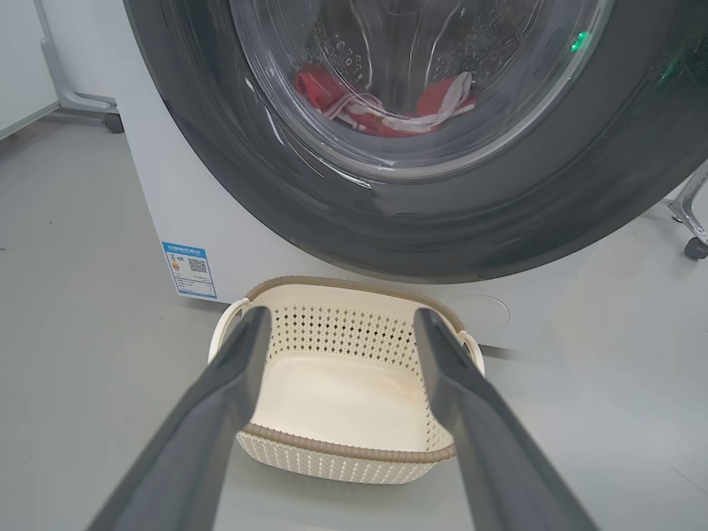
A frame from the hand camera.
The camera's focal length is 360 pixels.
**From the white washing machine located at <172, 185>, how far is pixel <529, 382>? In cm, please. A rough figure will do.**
Best guess: 58 cm.

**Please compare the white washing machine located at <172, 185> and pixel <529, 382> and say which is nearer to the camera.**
The white washing machine located at <172, 185> is nearer the lens.

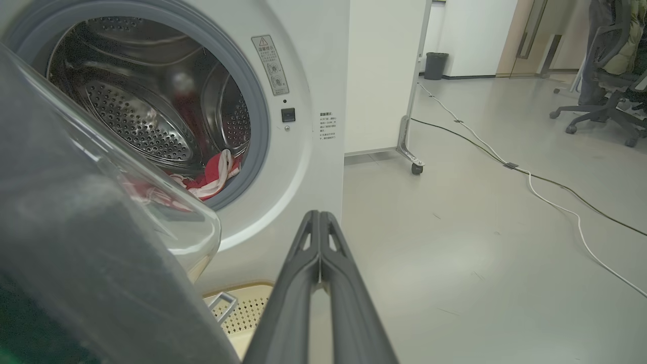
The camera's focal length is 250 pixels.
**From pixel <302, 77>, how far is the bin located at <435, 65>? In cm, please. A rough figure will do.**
Best guess: 316 cm.

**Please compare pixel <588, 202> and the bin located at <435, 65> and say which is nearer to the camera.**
Pixel <588, 202> is nearer the lens.

